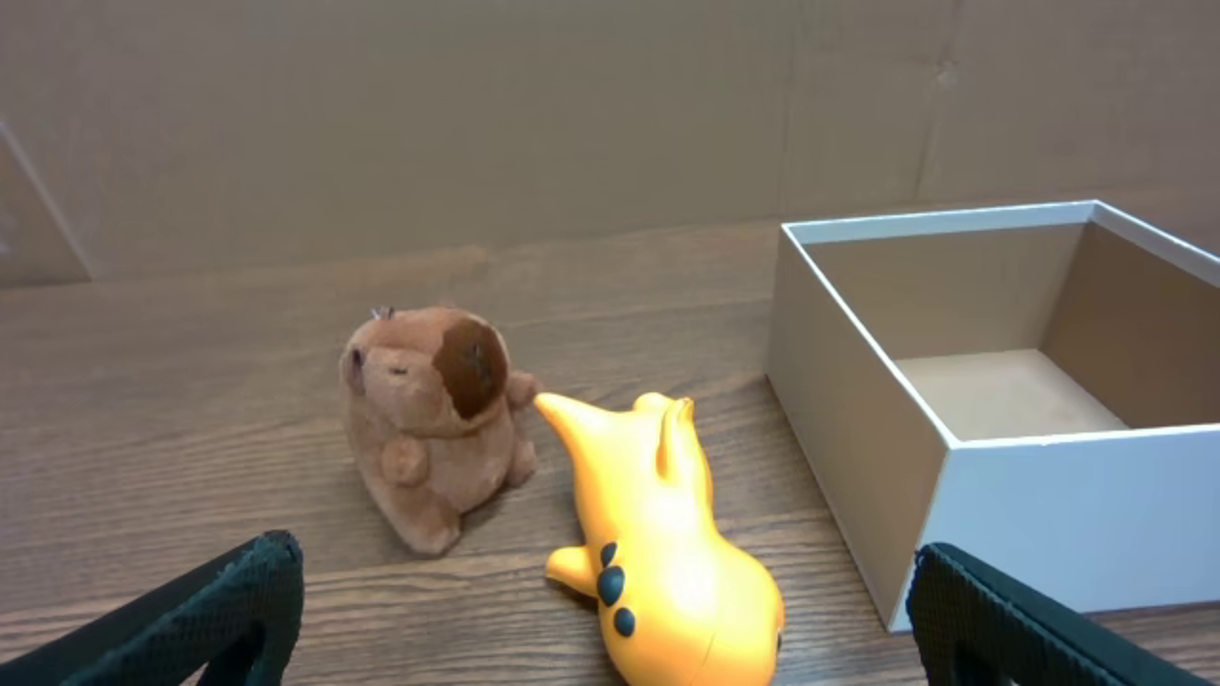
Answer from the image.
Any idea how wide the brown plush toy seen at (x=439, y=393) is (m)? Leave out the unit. 0.086
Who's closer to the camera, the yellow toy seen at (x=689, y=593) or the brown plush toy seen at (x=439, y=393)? yellow toy
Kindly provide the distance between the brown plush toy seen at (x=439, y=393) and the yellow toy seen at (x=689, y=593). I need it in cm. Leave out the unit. 12.8
